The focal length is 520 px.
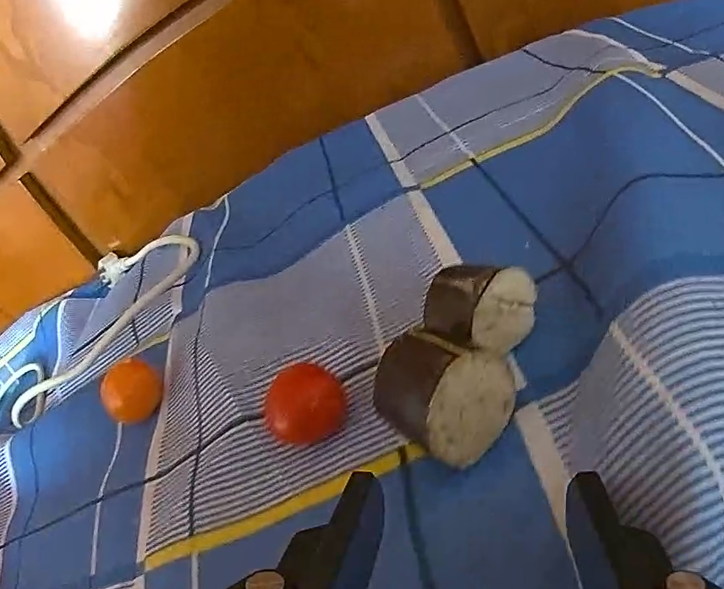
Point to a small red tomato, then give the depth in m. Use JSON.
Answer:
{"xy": [304, 400], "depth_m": 0.178}

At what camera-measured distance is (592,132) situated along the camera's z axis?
0.228 metres

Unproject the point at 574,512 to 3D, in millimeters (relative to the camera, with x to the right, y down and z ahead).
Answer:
(45, 47, 99)

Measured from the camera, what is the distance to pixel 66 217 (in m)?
0.443

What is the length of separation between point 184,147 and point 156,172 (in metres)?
0.035

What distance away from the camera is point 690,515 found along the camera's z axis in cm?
9.4

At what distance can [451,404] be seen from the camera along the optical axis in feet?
0.440

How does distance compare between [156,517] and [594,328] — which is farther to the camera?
[156,517]

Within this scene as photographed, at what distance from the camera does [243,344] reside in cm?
25.2

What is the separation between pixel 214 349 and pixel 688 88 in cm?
28.9

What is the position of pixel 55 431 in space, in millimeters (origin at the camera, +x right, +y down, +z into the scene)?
(-215, 84, 304)

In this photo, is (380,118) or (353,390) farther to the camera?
(380,118)

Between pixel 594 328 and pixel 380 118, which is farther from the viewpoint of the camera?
pixel 380 118

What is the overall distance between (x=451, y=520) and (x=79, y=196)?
450 mm

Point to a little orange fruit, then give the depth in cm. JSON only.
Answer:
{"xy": [130, 388], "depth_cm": 25.8}

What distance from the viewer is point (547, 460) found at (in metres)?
0.131

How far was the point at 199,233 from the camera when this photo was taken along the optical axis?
389 millimetres

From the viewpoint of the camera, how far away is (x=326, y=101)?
42.1 cm

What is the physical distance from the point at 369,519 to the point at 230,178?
0.394 metres
